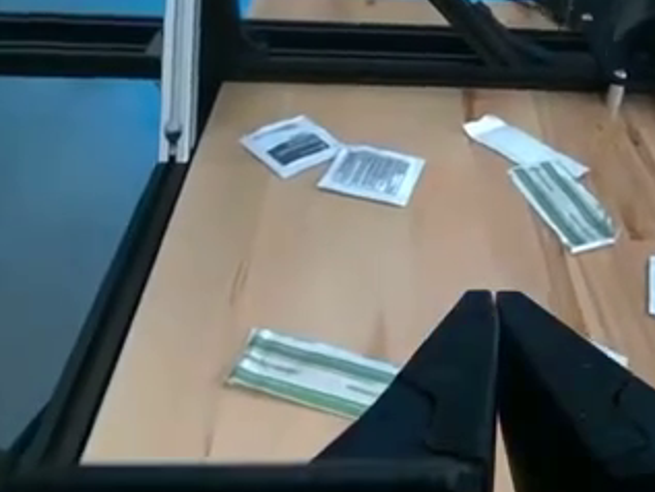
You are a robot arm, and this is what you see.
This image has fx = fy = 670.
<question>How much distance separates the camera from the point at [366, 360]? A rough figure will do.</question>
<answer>approximately 13 in</answer>
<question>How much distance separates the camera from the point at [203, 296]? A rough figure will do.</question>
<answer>approximately 14 in</answer>
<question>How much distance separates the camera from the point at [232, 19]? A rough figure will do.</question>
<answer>approximately 20 in</answer>
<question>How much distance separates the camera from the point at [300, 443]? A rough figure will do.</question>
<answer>approximately 12 in</answer>
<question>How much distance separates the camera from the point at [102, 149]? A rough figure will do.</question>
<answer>approximately 75 in</answer>
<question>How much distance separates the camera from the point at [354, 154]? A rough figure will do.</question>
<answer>approximately 18 in</answer>
